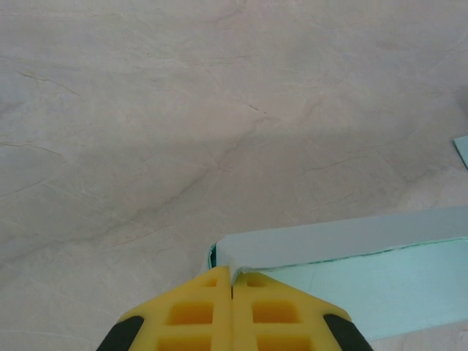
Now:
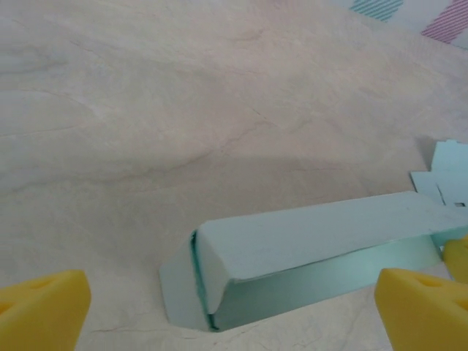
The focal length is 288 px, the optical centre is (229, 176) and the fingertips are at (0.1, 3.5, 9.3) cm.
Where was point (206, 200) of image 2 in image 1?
[209, 233]
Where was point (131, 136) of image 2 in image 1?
[110, 175]
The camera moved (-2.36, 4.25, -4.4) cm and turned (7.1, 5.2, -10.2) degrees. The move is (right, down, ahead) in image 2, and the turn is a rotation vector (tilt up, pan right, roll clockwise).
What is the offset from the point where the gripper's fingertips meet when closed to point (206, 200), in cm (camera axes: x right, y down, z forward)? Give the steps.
Match in image 1: (209, 233)
Lens distortion: small
With the camera's turn undone = (209, 233) rotated by (-7.1, -5.2, 10.2) degrees = (168, 265)
Disparity in y = 265 − 200 = 65 px
Pixels from centre = 265 − 176 = 89 px
Depth = (focal length × move down − pixels from centre × move ahead) ÷ disparity = (288 × 4.25 − 89 × (-4.4)) ÷ 65 = (1224 − (-391.6)) ÷ 65 = 1615.6 ÷ 65 = 24.9 cm
Right of the camera = (x − centre x) × depth ÷ focal length = (206 − 229) × 24.9 ÷ 288 = -2.0 cm
Down from the camera = (y − centre y) × depth ÷ focal length = (200 − 176) × 24.9 ÷ 288 = 2.1 cm
From the fingertips = (right, down, depth) − fingertips = (-2.0, 2.1, 24.9) − (0.1, 3.5, 9.3) = (-2.1, -1.4, 15.6) cm
Between the fingers? no
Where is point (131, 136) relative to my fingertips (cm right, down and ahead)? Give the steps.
Match in image 1: (110, 175)
Lens distortion: small
With the camera's turn undone = (110, 175) rotated by (-7.1, -5.2, 10.2) degrees = (77, 187)
Disparity in x = 77 − 131 = -54 px
Pixels from centre = 77 − 229 = -152 px
Depth = (focal length × move right − pixels from centre × move ahead) ÷ disparity = (288 × (-2.36) − (-152) × (-4.4)) ÷ (-54) = (-679.68 − 668.8) ÷ (-54) = -1348.48 ÷ (-54) = 25.0 cm
Right of the camera = (x − centre x) × depth ÷ focal length = (131 − 229) × 25.0 ÷ 288 = -8.5 cm
Down from the camera = (y − centre y) × depth ÷ focal length = (136 − 176) × 25.0 ÷ 288 = -3.5 cm
From the fingertips = (right, down, depth) − fingertips = (-8.5, -3.5, 25.0) − (0.1, 3.5, 9.3) = (-8.6, -7.0, 15.7) cm
Between the fingers? no
